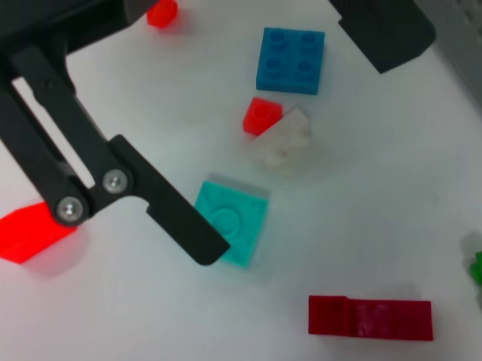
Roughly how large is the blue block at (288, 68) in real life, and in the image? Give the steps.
Actual span ≈ 3.3 cm
Endpoints: (287, 92), (292, 30)
Span in pixels = sqrt((292 - 287)^2 + (92 - 30)^2) = 62 px
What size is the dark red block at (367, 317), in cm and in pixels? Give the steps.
Actual span ≈ 4.8 cm
Endpoints: (308, 314), (431, 321)
Span in pixels = sqrt((431 - 308)^2 + (321 - 314)^2) = 123 px
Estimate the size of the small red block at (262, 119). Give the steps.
Actual span ≈ 1.8 cm
Endpoints: (257, 136), (268, 101)
Span in pixels = sqrt((268 - 257)^2 + (136 - 101)^2) = 37 px
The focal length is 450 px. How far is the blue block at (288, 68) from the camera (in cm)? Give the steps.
Depth = focal length * actual span / span in pixels = 450 * 3.3 / 62 = 24.0 cm
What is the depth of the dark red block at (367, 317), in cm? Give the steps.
Depth = focal length * actual span / span in pixels = 450 * 4.8 / 123 = 17.6 cm
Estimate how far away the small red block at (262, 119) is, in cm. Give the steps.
Depth = focal length * actual span / span in pixels = 450 * 1.8 / 37 = 21.9 cm
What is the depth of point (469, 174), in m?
0.21
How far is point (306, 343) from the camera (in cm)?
19.3
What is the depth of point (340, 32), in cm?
24.3
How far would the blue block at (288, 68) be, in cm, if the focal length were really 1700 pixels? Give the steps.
Depth = focal length * actual span / span in pixels = 1700 * 3.3 / 62 = 90.5 cm
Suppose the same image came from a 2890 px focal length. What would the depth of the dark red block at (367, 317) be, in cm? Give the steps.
Depth = focal length * actual span / span in pixels = 2890 * 4.8 / 123 = 112.8 cm
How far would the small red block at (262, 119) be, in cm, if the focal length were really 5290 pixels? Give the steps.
Depth = focal length * actual span / span in pixels = 5290 * 1.8 / 37 = 257.4 cm
